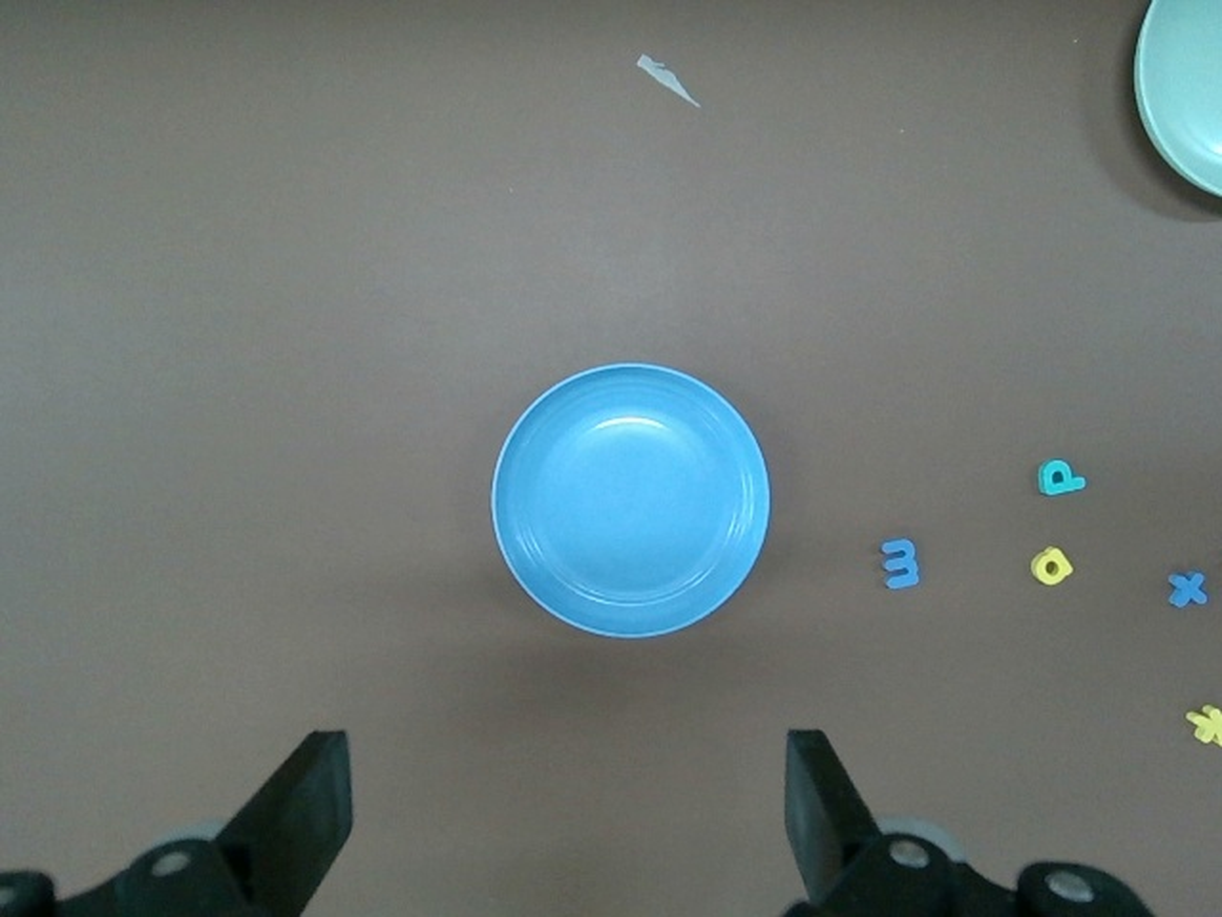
Find the true width of the blue plate near (632, 501). In centimeters, please. Roughly is fine. Spell it out.
Twenty centimetres
